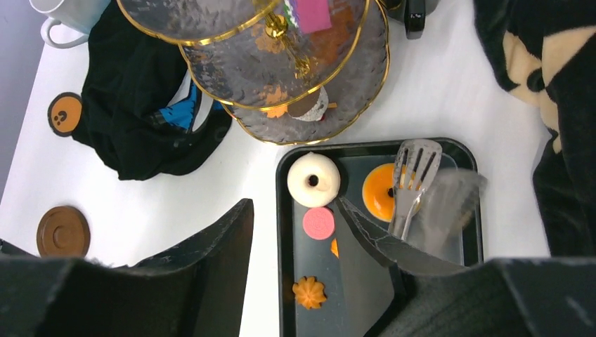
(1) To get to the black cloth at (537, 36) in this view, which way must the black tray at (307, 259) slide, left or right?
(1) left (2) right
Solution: (2)
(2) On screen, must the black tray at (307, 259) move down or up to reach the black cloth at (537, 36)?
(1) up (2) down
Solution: (1)
